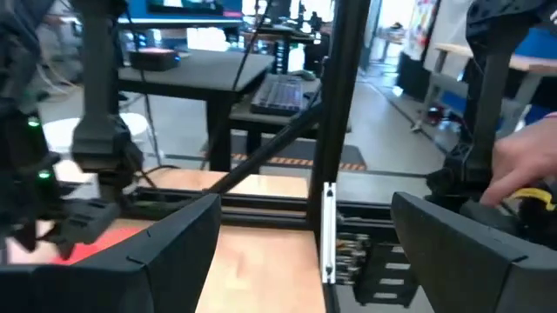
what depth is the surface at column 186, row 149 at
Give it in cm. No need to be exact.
233

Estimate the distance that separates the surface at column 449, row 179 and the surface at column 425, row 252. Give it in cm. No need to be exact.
46

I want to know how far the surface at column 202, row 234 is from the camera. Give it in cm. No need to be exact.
9

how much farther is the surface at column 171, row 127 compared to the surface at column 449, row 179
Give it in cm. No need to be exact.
223

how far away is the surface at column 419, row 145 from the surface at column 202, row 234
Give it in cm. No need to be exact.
313

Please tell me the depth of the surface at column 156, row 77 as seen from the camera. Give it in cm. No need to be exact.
81

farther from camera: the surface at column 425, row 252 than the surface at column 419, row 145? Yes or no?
No.

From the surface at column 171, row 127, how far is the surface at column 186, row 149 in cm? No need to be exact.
52

